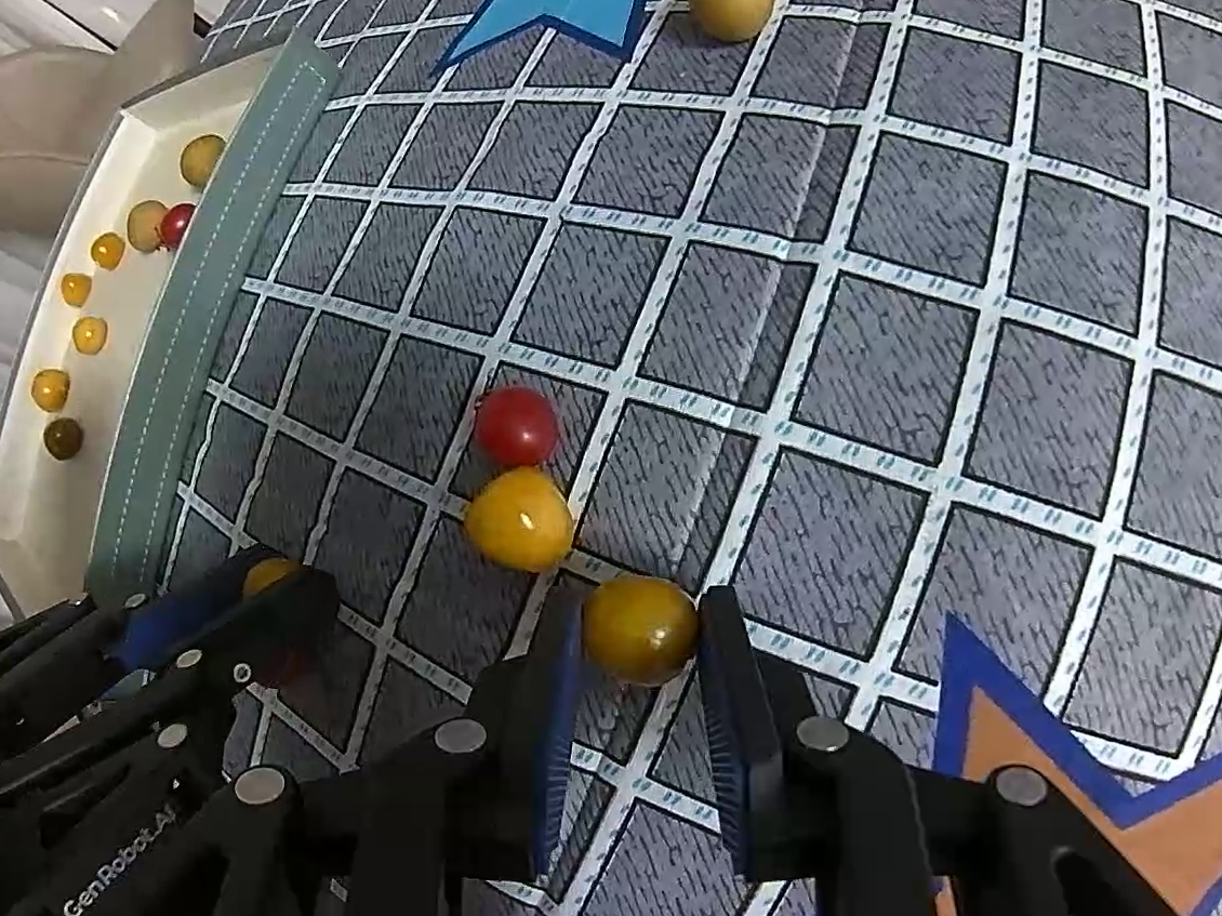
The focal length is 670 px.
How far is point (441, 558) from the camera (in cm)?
16.8
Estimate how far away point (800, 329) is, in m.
0.147
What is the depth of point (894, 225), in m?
0.144
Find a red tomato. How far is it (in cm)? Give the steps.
Location: (517, 423)
Opposite edges: (474, 426), (557, 426)
Span in pixels = 557 - 474 = 83 px
True span ~ 2.0 cm
Depth = focal length * true span / span in pixels = 670 * 2.0 / 83 = 16.1 cm
